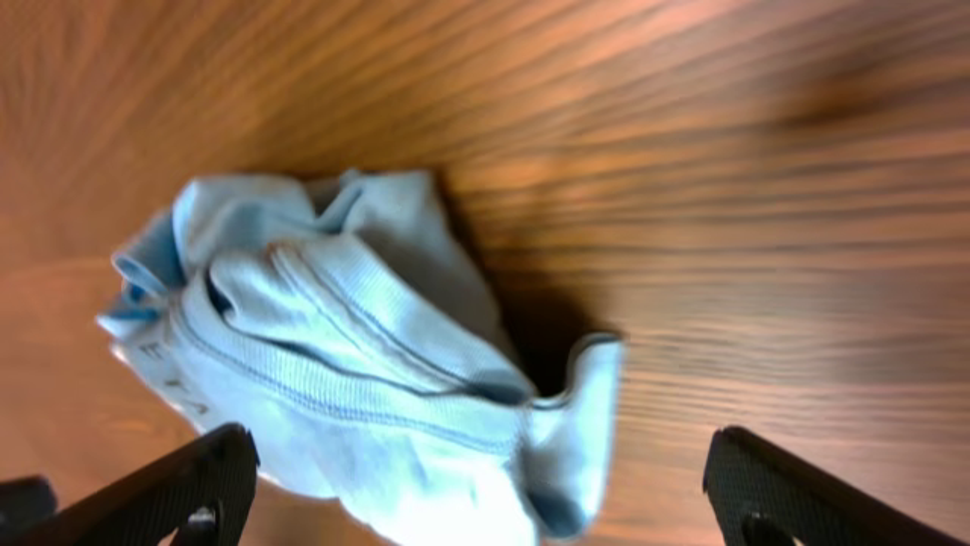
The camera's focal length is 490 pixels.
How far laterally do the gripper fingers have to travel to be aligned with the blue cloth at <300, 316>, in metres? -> left: 0.054 metres
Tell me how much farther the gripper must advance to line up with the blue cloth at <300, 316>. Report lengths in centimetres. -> 5.6 centimetres
